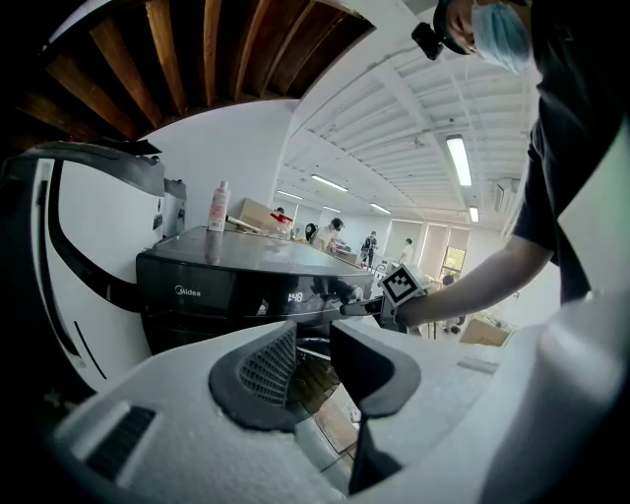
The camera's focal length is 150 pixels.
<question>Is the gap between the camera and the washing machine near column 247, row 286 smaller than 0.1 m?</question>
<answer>No.</answer>
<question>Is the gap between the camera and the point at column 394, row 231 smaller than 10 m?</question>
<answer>Yes.</answer>
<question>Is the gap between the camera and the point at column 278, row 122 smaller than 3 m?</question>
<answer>Yes.</answer>
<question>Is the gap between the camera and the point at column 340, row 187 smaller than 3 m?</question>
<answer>No.</answer>
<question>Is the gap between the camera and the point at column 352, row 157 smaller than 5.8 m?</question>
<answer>Yes.</answer>
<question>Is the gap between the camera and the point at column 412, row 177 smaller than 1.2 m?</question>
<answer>No.</answer>
